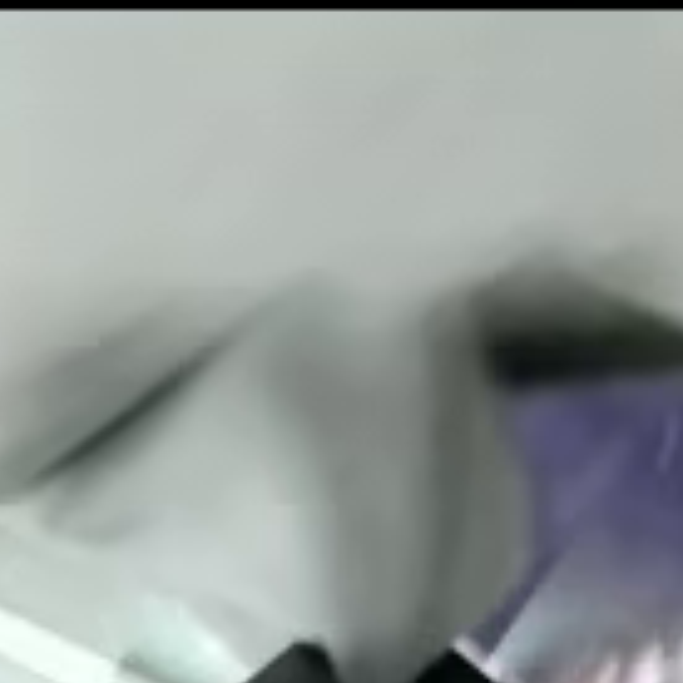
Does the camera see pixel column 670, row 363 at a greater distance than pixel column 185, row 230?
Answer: no
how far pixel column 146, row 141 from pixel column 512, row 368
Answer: The 3D distance between pixel column 146, row 141 and pixel column 512, row 368 comes to 8 centimetres.
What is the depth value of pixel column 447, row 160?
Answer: The distance from the camera to pixel column 447, row 160 is 20 centimetres.
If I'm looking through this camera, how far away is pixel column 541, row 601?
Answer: The distance between the lens and pixel column 541, row 601 is 24 centimetres.
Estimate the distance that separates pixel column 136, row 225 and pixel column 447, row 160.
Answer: The distance separating pixel column 136, row 225 and pixel column 447, row 160 is roughly 7 centimetres.
